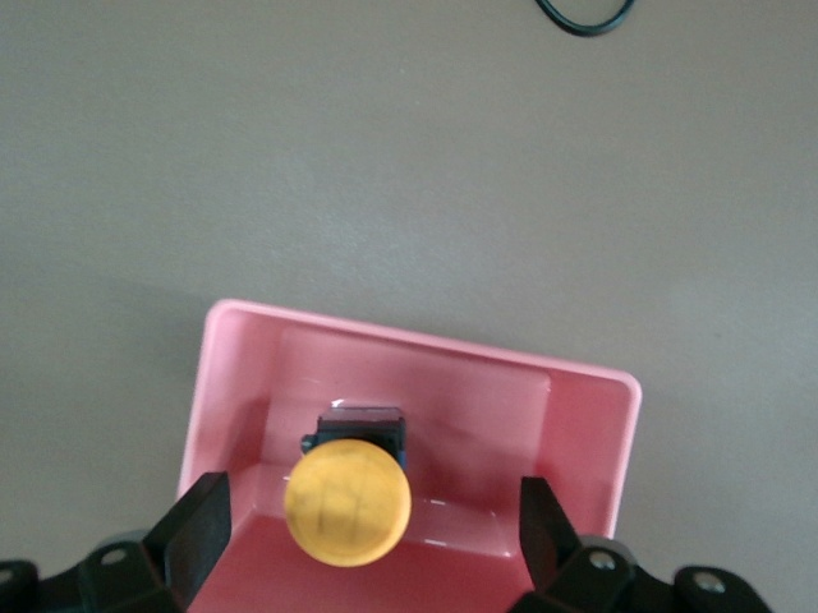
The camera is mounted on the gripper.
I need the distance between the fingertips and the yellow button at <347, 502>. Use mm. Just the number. 19
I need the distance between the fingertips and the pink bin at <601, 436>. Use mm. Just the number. 82
